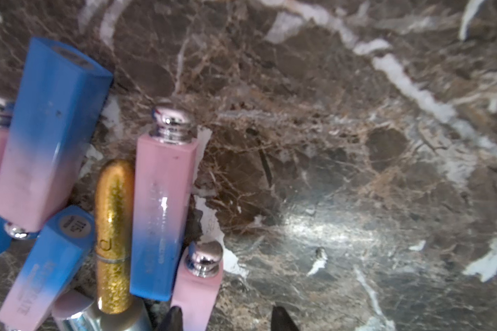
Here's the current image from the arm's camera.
If paper is unrolled rightward across the image from beyond both, which of the marble or the gold lipstick vanishes under it second?
the marble

Taking error as where the robot ended minus where it should be, in image x increasing rightward: if it should be at the marble but ended at the gold lipstick, is the error positive or negative?
negative

